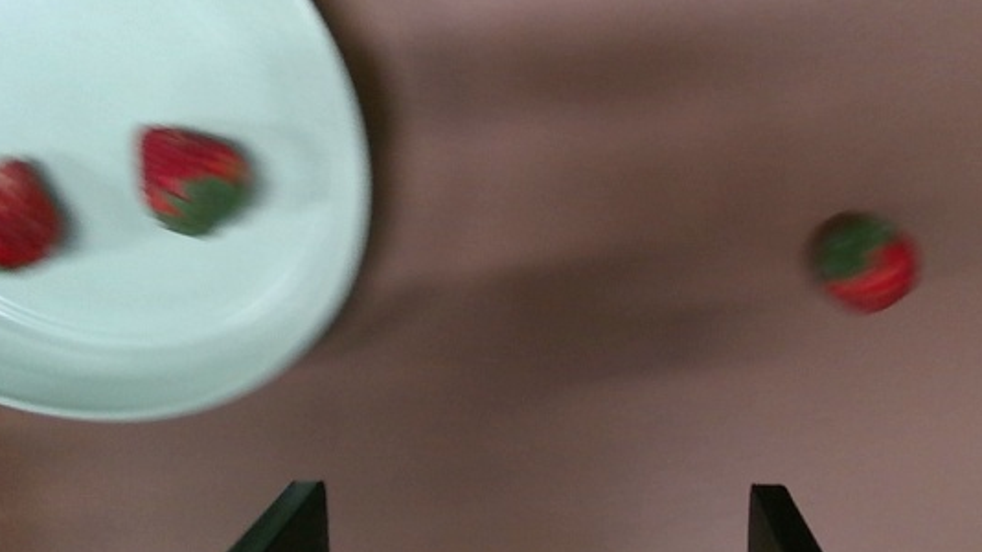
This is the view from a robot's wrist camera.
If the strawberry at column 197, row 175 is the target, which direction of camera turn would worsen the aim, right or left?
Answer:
right
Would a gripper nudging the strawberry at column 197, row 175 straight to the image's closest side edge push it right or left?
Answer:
left
